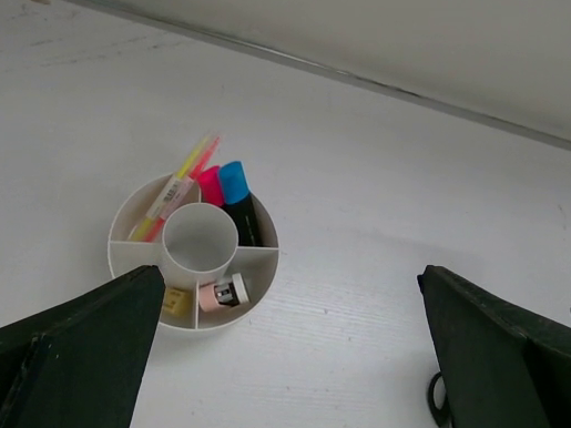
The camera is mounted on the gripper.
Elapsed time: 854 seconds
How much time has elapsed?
The elapsed time is 854 seconds.
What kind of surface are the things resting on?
They are resting on a smooth white surface.
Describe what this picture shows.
A round white organizer with compartments holding colorful pens and small items sits on a white surface, with two dark gripper fingers at the lower edges of the view.
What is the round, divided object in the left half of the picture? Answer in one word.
Organizer
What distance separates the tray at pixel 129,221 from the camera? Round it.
About 16 in.
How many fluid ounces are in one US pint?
16 fluid ounces
